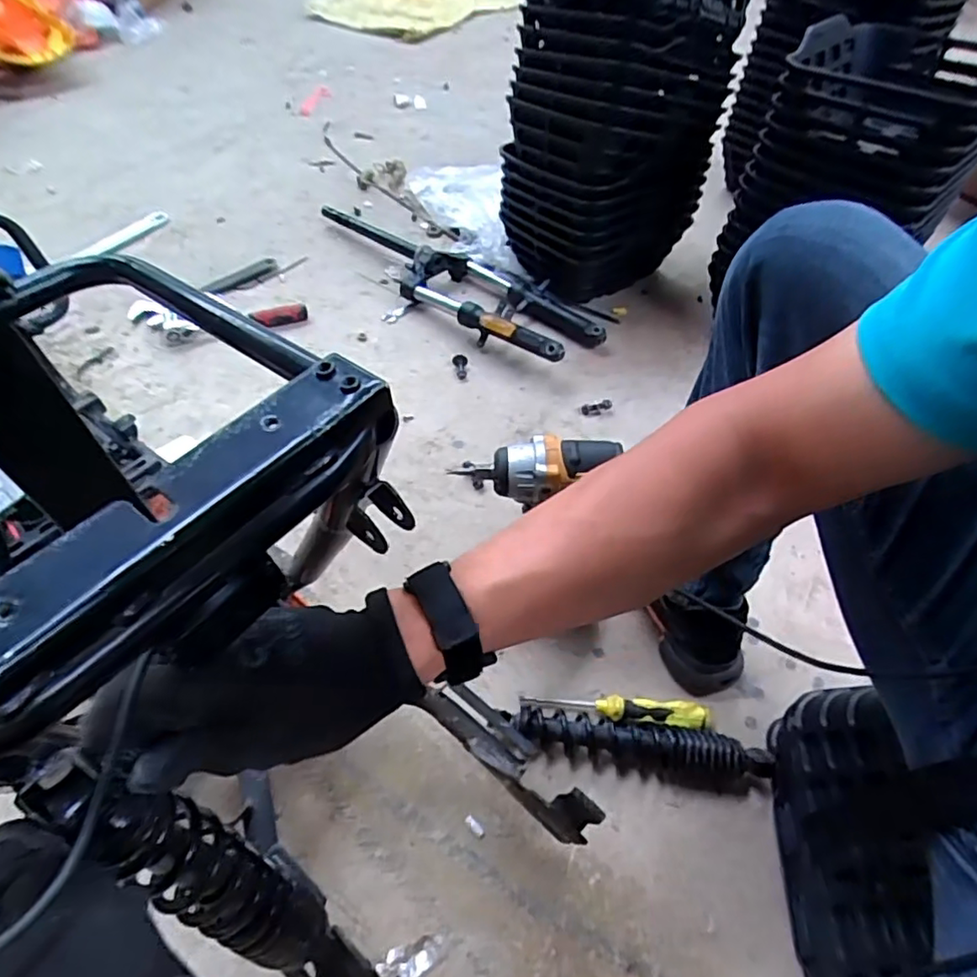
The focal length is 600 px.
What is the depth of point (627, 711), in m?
0.639
